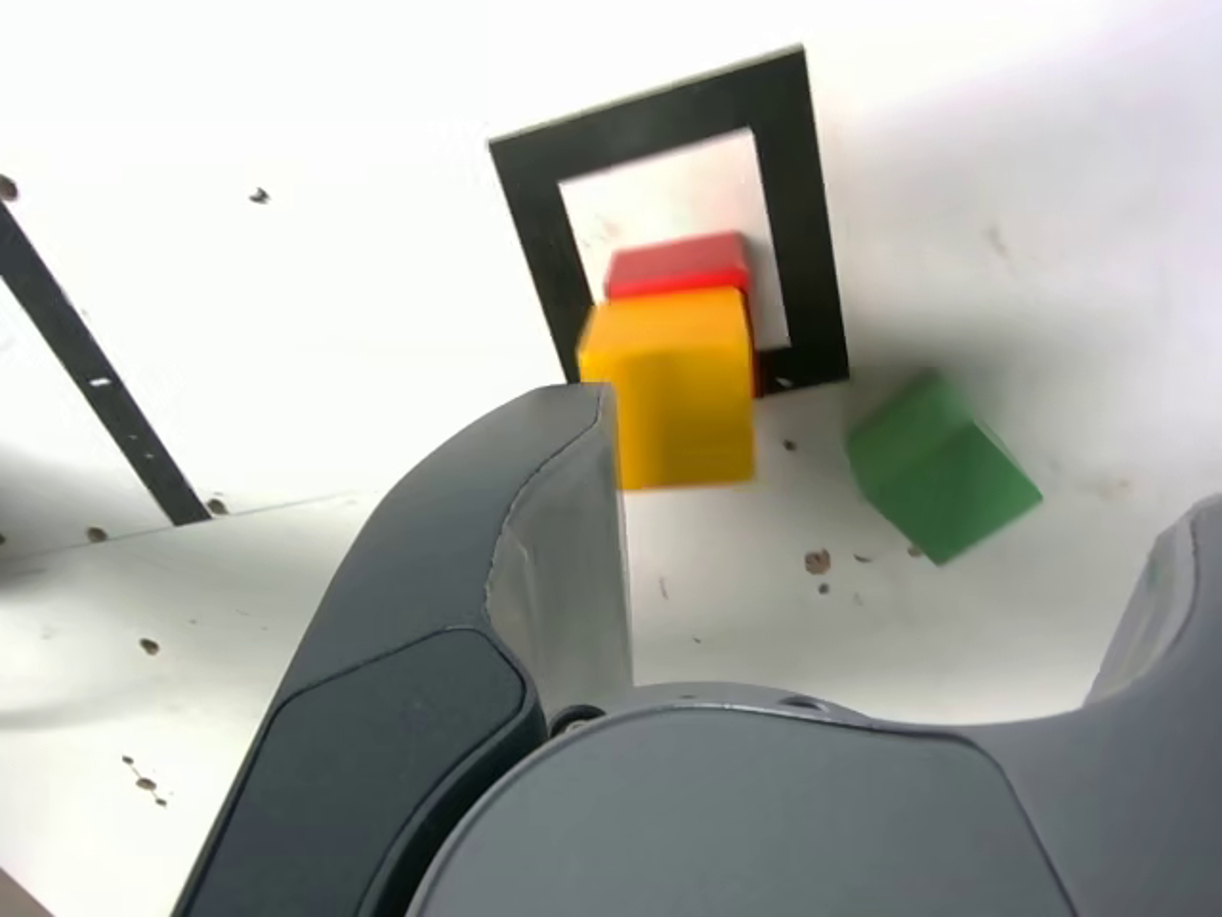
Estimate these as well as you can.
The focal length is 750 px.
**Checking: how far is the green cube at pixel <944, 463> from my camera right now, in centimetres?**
22.8 centimetres

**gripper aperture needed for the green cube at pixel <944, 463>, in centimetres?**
3.9 centimetres

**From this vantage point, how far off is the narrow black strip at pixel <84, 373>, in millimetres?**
288 millimetres

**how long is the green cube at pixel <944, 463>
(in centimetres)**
5.6 centimetres

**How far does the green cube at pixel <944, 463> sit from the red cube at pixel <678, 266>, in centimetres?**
10.1 centimetres

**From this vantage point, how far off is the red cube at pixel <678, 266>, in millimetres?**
215 millimetres

